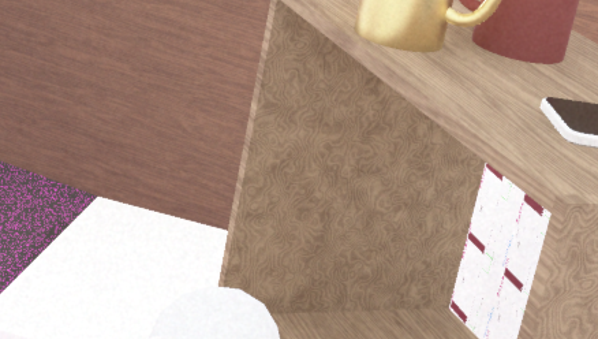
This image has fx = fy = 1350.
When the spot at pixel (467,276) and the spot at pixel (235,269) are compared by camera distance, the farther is the spot at pixel (467,276).
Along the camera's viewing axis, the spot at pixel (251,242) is 46.1 inches out.
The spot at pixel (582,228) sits 29.6 inches from the camera.
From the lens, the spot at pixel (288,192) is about 45.8 inches away.
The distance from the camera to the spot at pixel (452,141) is 47.7 inches.
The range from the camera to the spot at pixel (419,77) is 35.9 inches.
